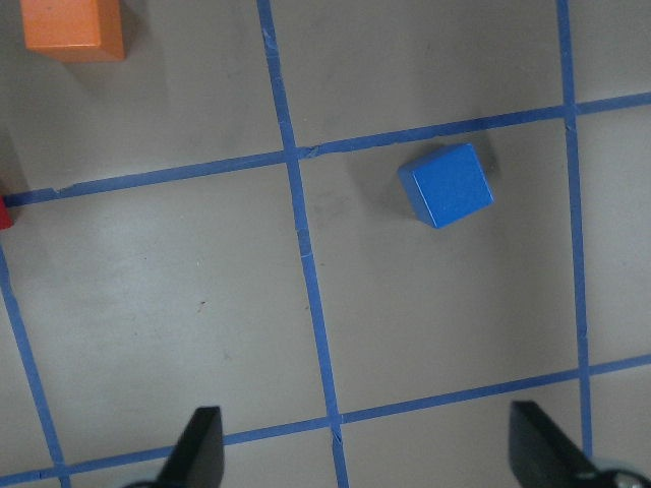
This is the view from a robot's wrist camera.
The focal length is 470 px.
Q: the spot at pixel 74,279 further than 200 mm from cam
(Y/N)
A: Y
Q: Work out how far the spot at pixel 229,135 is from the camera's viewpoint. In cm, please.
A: Roughly 37.8 cm
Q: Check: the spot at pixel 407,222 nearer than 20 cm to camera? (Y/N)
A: N
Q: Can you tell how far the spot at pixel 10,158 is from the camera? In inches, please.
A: Roughly 14.5 in
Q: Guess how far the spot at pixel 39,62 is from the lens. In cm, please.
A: Roughly 35.7 cm
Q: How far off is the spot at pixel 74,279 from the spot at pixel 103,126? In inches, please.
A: Roughly 5.0 in
